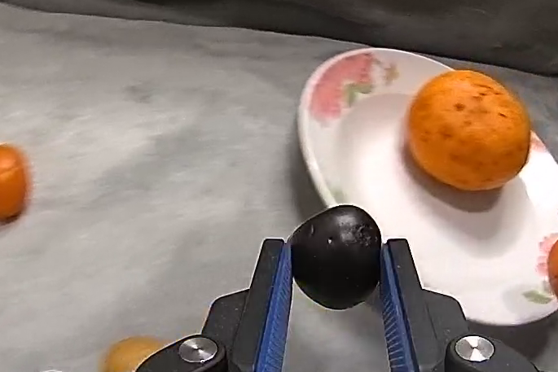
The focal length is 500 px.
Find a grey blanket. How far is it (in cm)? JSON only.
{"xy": [148, 243], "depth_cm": 18.8}
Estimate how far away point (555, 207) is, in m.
0.281
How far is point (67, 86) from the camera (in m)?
0.219
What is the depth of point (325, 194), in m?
0.203
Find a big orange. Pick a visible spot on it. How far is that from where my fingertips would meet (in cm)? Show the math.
Where the fingertips would meet: at (334, 255), depth ≈ 13.1 cm
Big orange: at (469, 129), depth ≈ 24.6 cm
Ahead = object depth - fingertip depth = 24.6 - 13.1 = 11.5 cm
Right of the fingertips ≈ 6.8 cm
Down from the fingertips ≈ -3.3 cm
Total distance = √(ahead² + right² + down²) = √(11.5² + 6.8² + (-3.3)²) = 13.8 cm
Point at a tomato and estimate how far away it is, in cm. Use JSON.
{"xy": [3, 169], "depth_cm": 16.0}
